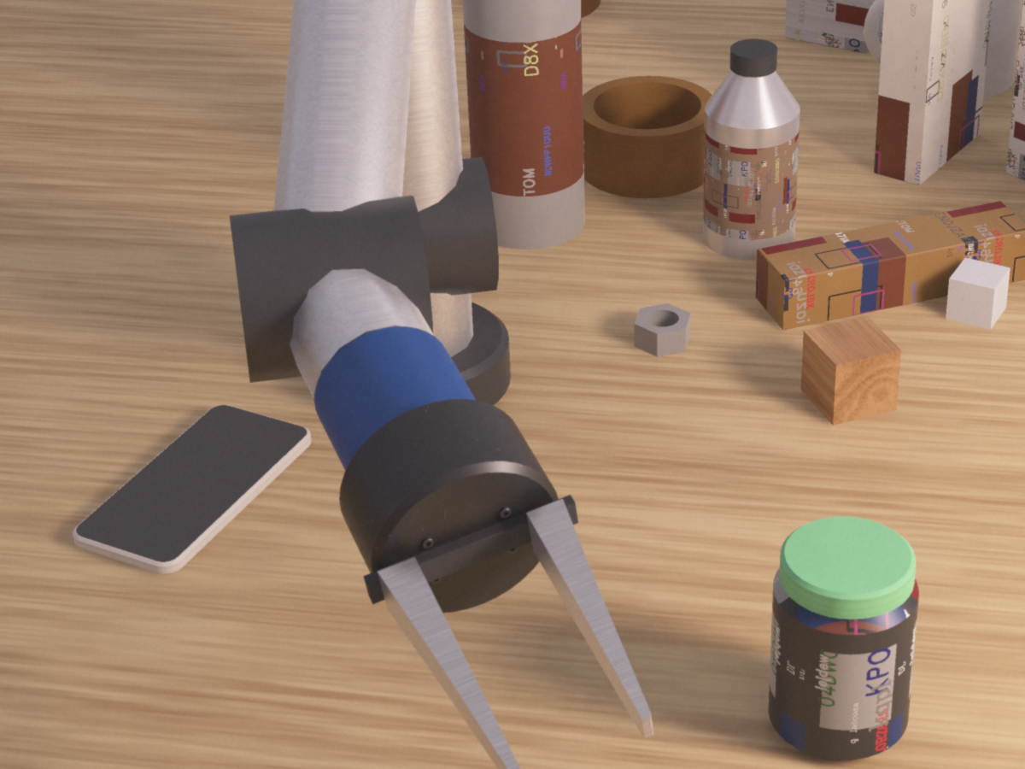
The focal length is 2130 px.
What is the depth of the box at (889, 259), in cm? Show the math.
Physical size ≈ 5.4 cm
Edge pixels: (883, 224), (899, 305)
Size in pixels = √((899 − 883)² + (305 − 224)²) = 83 px
Depth = focal length × physical size ÷ size in pixels = 2130 × 5.4 ÷ 83 = 138.6 cm
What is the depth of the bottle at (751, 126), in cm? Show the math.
Physical size ≈ 14.5 cm
Edge pixels: (747, 259), (754, 39)
Size in pixels = √((754 − 747)² + (259 − 39)²) = 220 px
Depth = focal length × physical size ÷ size in pixels = 2130 × 14.5 ÷ 220 = 140.4 cm
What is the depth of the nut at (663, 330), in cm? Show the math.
Physical size ≈ 3.4 cm
Edge pixels: (635, 330), (689, 330)
Size in pixels = 689 − 635 = 54 px
Depth = focal length × physical size ÷ size in pixels = 2130 × 3.4 ÷ 54 = 134.1 cm
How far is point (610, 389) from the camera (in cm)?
128.5
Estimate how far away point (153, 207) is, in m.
1.501
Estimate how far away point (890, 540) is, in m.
0.984
